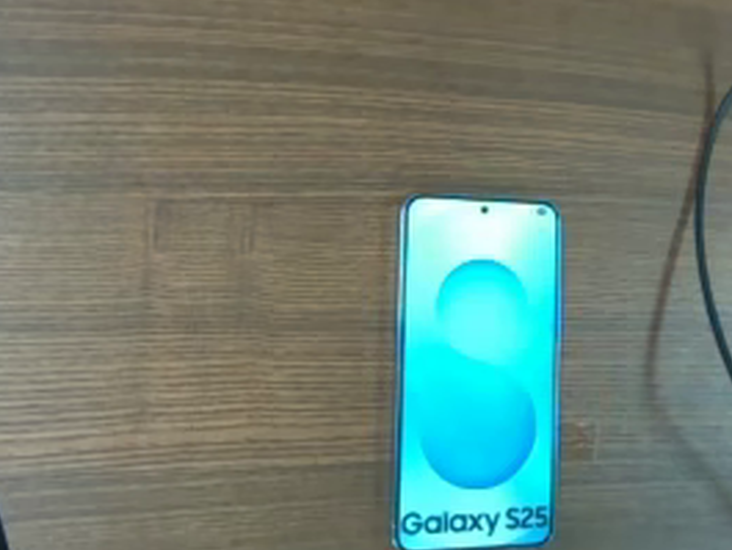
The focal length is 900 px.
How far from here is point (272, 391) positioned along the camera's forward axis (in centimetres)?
36.3

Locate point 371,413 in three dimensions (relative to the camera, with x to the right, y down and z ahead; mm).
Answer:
(3, 56, 371)

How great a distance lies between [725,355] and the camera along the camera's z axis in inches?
16.17

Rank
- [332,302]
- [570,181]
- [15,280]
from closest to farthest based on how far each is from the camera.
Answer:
[15,280], [332,302], [570,181]

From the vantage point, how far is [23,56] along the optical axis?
1.127 feet

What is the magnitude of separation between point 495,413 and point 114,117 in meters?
0.193

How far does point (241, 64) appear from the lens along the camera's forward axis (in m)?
0.362

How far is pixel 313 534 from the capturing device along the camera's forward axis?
0.365 meters

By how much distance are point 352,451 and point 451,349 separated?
0.058m

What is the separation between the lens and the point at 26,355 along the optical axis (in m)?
0.343

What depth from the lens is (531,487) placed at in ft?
1.240

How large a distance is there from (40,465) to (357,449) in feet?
0.389

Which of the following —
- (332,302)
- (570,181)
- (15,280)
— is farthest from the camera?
(570,181)

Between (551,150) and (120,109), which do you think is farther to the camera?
(551,150)

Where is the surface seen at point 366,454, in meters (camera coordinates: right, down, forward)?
(0.001, 0.073, 0.371)

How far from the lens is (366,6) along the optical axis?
14.72 inches

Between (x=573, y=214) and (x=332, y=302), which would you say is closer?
(x=332, y=302)

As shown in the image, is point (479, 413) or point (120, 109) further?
point (479, 413)

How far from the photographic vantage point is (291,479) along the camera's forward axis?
1.193ft

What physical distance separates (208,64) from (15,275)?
4.22 inches

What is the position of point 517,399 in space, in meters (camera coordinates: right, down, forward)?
(0.065, 0.052, 0.377)

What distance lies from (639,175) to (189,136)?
0.657 ft

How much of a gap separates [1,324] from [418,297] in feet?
0.515
